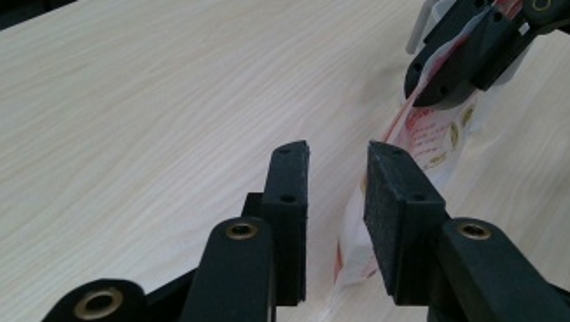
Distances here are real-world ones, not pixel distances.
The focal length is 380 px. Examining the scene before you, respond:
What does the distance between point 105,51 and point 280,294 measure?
41.5 cm

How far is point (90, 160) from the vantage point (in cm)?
33.4

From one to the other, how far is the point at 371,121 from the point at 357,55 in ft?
0.34

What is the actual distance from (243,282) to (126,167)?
297mm

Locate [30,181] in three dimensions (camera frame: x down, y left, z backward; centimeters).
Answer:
(1.7, 20.5, -32.0)

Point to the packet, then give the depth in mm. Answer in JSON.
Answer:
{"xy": [357, 245], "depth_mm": 206}

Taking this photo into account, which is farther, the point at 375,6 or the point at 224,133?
the point at 375,6

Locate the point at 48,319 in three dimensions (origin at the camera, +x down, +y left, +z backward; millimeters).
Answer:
(23, 35, -57)

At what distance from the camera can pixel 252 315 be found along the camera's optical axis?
2.18 inches

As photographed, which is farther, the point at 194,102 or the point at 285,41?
the point at 285,41

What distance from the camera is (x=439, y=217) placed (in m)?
0.08

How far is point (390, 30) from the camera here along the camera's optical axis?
467mm

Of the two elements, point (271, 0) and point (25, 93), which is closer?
point (25, 93)

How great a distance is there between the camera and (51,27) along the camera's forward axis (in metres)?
0.45

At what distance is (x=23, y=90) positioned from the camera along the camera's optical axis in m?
0.39

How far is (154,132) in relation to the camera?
0.35 metres

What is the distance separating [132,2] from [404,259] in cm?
50.3

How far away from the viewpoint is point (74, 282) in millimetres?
269
